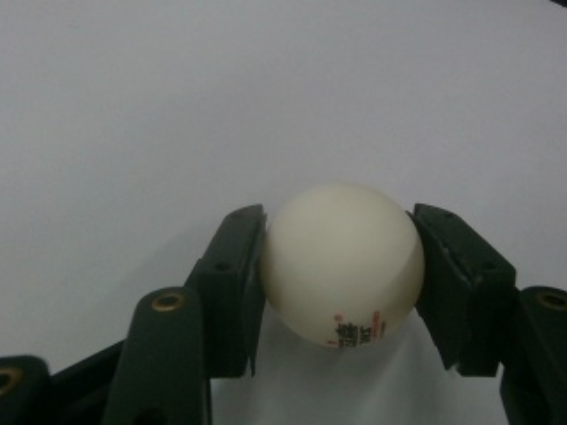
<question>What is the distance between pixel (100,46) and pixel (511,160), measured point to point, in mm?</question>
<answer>~184 millimetres</answer>
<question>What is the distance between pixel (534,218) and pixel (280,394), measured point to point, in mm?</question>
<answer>~114 millimetres</answer>
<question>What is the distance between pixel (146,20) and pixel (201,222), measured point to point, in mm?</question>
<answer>~116 millimetres</answer>
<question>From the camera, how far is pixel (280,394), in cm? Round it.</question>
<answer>~10 centimetres</answer>
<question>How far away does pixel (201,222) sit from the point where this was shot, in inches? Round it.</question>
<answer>~5 inches</answer>
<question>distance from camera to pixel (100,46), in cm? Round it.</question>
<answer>~17 centimetres</answer>
